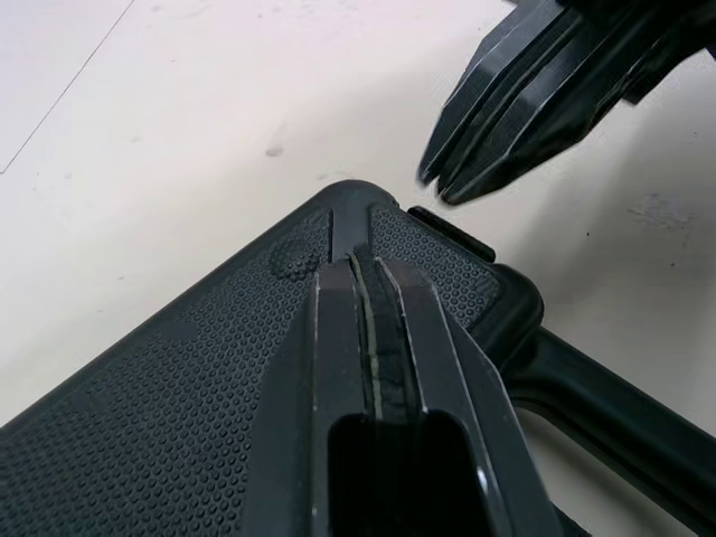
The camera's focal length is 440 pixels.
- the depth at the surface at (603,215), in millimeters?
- 187 mm.
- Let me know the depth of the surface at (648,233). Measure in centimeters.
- 17.9 cm.
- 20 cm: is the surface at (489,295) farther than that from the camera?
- No.
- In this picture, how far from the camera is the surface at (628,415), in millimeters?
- 115 mm.
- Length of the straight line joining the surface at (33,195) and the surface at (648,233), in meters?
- 0.324 m.
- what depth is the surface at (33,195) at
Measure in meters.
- 0.256 m.
